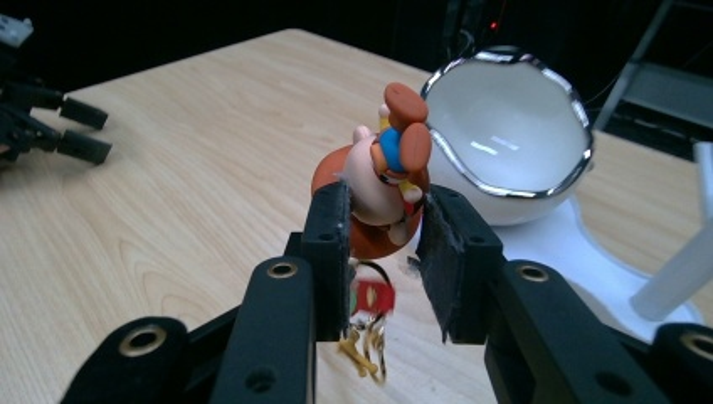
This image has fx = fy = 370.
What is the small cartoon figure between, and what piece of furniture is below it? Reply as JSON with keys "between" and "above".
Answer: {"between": "the black gripper jaws", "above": "the wooden table"}
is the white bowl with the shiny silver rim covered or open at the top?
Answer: It's open at the top, with no lid on it.
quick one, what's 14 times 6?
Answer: 84
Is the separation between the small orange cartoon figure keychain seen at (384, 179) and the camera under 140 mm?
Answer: yes
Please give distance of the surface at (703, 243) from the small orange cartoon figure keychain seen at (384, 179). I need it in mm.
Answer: around 202 mm
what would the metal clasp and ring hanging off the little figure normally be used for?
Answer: They're normally used to hold keys or clip the figure onto a bag.
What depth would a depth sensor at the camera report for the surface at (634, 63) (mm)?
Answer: around 1272 mm
